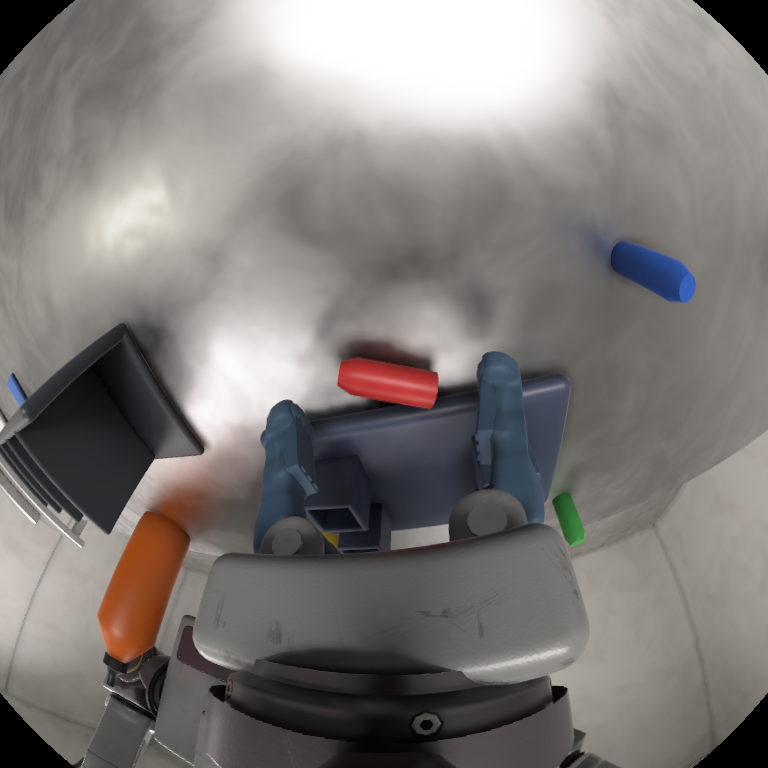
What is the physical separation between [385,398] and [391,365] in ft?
0.050

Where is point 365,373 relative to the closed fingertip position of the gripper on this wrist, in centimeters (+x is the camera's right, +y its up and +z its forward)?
(-1.0, 1.0, 0.7)

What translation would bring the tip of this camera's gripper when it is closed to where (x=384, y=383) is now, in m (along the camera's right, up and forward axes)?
(-0.002, 0.006, 0.008)

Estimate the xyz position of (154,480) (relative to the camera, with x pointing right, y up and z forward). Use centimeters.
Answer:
(-23.4, -9.8, 22.9)

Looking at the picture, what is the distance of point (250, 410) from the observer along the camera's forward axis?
165 millimetres

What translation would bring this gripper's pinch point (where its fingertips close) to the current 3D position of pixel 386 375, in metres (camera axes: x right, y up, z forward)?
(-0.001, 0.009, 0.008)

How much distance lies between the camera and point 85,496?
11.4cm

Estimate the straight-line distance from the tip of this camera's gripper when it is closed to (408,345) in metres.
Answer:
0.029

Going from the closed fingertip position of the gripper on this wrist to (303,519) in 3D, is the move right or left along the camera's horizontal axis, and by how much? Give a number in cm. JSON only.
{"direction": "left", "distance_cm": 2.4}

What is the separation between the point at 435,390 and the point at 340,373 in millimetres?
43

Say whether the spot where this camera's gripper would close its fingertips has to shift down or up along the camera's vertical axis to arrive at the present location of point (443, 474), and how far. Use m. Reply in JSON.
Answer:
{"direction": "down", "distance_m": 0.049}

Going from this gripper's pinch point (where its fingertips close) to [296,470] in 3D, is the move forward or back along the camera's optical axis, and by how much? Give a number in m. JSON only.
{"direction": "back", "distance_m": 0.030}

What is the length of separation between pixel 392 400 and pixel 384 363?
17 mm

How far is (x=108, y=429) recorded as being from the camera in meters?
0.148

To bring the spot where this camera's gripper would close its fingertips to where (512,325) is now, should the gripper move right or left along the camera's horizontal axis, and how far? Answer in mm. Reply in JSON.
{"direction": "right", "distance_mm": 58}

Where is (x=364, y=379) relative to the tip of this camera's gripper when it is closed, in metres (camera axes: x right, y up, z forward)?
(-0.011, 0.007, 0.007)

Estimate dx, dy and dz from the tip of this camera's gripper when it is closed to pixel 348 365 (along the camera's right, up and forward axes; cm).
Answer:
(-1.8, 1.4, 0.9)

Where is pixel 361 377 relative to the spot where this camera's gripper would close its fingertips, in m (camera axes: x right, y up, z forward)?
(-0.012, 0.008, 0.007)

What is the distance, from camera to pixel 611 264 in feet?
0.348

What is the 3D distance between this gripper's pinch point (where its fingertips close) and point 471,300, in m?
0.056
